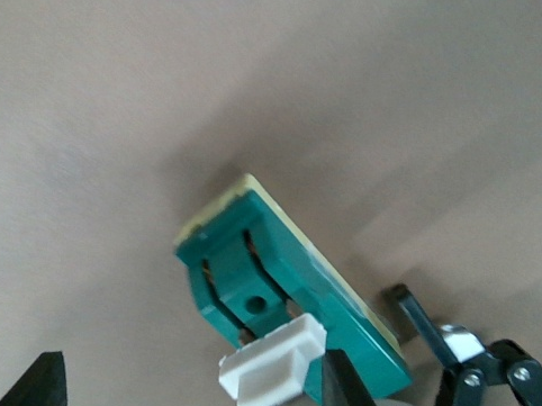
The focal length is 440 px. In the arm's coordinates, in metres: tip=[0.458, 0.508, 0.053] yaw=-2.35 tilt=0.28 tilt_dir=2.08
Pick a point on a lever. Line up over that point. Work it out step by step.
Lever: pixel (276, 361)
Where the gripper would land: (207, 278)
Error right in the picture: about 0.030 m
Error up in the picture: about 0.007 m (measured parallel to the ground, though from here the point appears below the landing spot)
Picture right, in the arm's axes = (cos(yaw), sin(yaw)) = (cos(-2.35), sin(-2.35)) = (-0.703, -0.711)
Picture up, in the arm's axes = (-sin(yaw), cos(yaw)) = (0.711, -0.703)
Move = error right * picture right + error up * picture up = 0.030 * (-0.703, -0.711) + 0.007 * (0.711, -0.703) = (-0.016, -0.026) m
Goal = tip + move = (0.458, 0.508) + (-0.016, -0.026) = (0.442, 0.482) m
Length of the move = sqrt((-0.016)^2 + (-0.026)^2) = 0.031 m
Lined up already (within 0.02 m)? 0.031 >= 0.02, so no
